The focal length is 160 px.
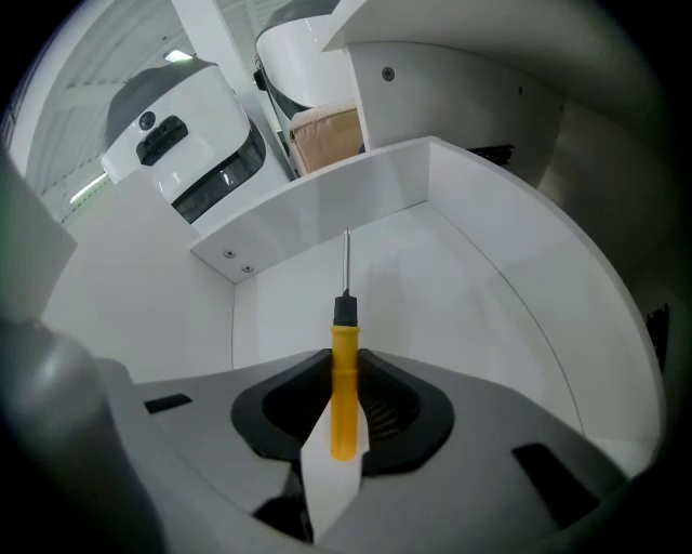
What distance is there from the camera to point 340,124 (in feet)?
0.64

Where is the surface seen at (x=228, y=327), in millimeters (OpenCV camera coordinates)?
(-143, 65, 167)

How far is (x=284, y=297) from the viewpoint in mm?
173

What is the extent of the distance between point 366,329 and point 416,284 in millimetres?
61

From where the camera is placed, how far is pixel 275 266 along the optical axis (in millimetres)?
200

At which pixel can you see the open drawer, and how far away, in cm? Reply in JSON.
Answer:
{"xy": [323, 211], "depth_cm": 16.3}

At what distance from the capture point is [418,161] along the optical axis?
145mm

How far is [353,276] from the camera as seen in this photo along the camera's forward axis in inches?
6.38

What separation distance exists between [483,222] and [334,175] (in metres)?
0.14

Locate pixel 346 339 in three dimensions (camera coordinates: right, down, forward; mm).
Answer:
(0, 43, 103)

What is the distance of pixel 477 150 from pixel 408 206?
151mm

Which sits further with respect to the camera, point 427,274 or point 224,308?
point 224,308

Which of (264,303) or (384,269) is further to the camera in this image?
(264,303)

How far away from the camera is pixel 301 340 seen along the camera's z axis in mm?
143

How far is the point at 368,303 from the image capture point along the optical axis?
14.5cm

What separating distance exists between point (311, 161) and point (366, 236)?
17.4 centimetres

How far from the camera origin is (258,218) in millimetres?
146

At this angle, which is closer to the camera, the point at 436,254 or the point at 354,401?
the point at 354,401
